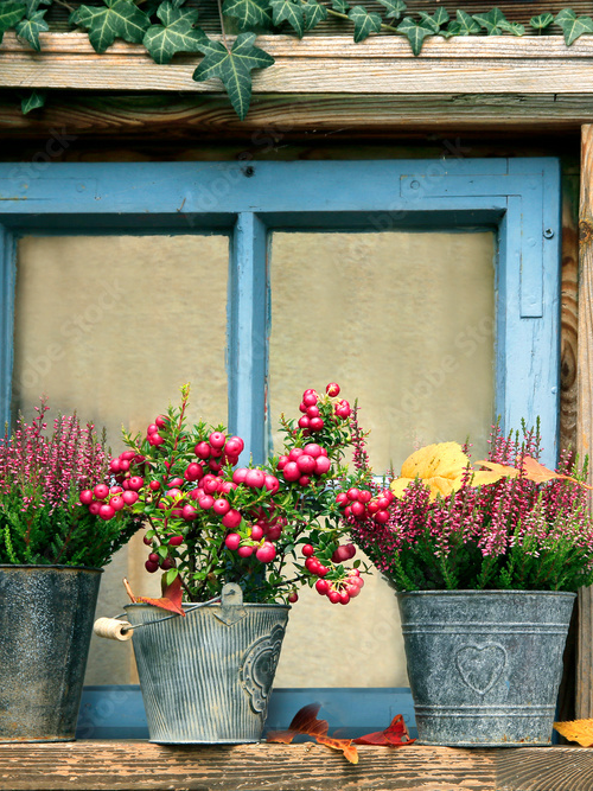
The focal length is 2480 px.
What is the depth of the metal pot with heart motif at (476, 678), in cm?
404.7
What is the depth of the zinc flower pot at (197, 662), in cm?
404.7
